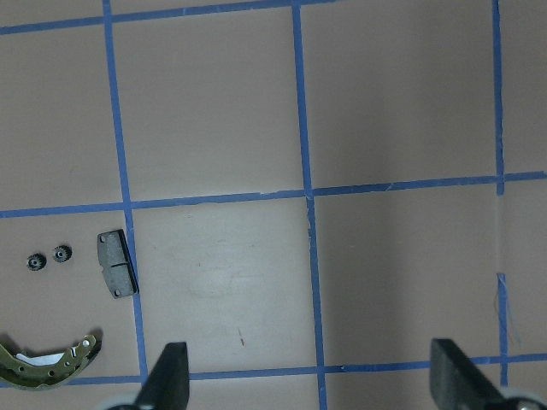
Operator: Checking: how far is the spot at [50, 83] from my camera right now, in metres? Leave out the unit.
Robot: 0.514
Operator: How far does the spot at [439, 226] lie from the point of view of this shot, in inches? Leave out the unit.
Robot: 20.1
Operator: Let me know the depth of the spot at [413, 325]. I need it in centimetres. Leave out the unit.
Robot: 52.3
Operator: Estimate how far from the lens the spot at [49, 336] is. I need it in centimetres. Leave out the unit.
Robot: 54.4
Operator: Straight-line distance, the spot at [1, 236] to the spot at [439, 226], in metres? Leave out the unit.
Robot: 0.584
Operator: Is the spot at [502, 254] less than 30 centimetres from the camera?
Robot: no
